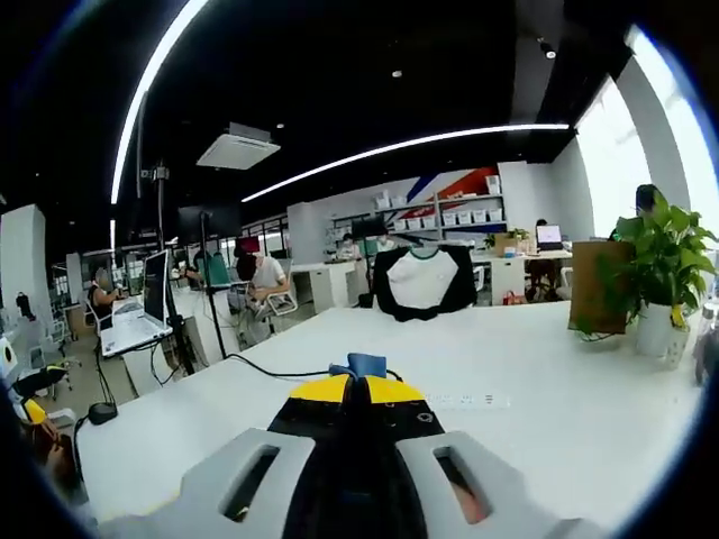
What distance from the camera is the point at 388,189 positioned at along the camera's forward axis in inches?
212.99

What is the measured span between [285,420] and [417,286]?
3.296 feet

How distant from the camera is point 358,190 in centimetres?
564.3

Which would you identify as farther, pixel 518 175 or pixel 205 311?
pixel 518 175

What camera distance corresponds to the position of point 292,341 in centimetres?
75.1

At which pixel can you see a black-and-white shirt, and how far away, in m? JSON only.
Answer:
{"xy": [422, 281], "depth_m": 1.025}

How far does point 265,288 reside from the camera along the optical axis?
225.0cm

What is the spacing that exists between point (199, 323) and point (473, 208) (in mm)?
5023

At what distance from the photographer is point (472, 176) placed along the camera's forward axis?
444.9 centimetres

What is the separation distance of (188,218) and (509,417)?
7.475 feet

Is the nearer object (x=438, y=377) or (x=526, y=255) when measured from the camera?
(x=438, y=377)

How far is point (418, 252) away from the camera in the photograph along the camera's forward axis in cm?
108.5

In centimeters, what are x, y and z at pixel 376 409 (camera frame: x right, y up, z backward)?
(0.7, -5.3, -7.8)

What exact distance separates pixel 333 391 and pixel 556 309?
0.926 m

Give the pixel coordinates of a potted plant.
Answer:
(665,264)

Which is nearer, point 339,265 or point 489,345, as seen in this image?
point 489,345

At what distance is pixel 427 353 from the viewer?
57.1 centimetres

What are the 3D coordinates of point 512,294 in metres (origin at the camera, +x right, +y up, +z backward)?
(1.775, -0.306, -2.270)

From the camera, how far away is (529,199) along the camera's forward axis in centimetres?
375.7
